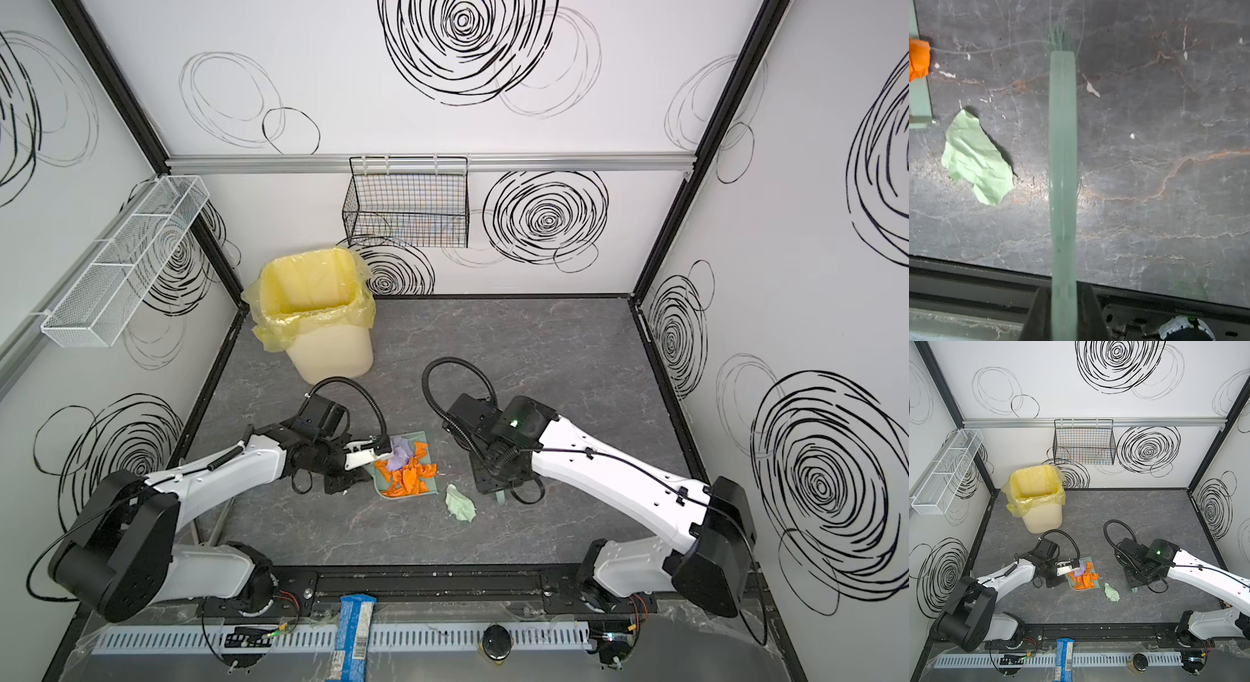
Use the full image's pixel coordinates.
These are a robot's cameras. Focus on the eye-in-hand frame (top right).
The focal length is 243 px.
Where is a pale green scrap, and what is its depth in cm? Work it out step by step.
Position in the image: (979, 160)
Edges: (951, 177), (997, 142)
Size in the image = √((997 − 951)² + (177 − 142)²) = 58 px
Physical size ≈ 5.5 cm
Depth = focal length × physical size ÷ size in the image = 243 × 5.5 ÷ 58 = 23.0 cm
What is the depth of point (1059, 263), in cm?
8.3
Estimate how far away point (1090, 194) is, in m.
0.239
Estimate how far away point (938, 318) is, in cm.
26.6
